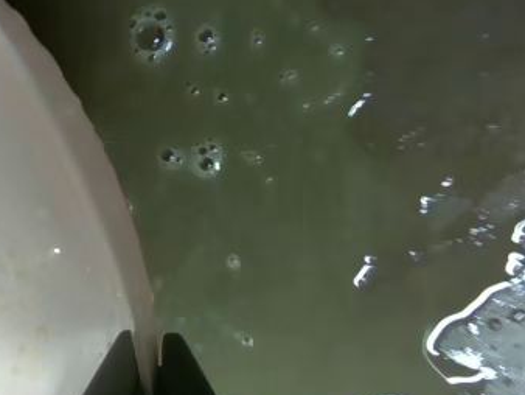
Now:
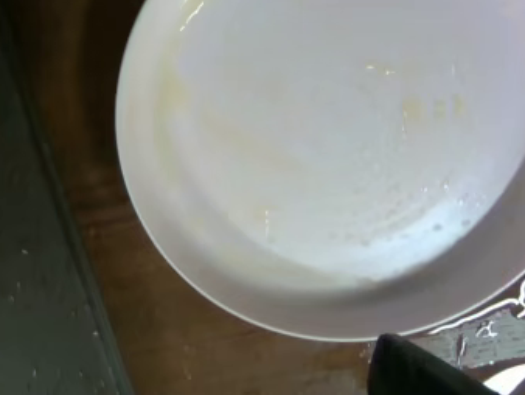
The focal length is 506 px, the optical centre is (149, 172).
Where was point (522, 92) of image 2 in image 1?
out of view
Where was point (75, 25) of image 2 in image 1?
out of view
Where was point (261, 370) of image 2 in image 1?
out of view
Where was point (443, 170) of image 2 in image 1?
out of view
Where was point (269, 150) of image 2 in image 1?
out of view
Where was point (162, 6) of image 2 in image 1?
out of view
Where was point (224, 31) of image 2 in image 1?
out of view
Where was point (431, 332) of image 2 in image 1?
out of view
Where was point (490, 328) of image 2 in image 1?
out of view
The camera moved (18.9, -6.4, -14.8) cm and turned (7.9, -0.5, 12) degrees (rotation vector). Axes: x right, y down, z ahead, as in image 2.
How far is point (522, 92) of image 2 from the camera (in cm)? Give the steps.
Match in image 1: out of view, so can't triangulate
Depth by eye ≈ 20.4 cm
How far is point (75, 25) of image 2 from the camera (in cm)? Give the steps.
Match in image 1: out of view, so can't triangulate
Depth by eye ≈ 23.5 cm
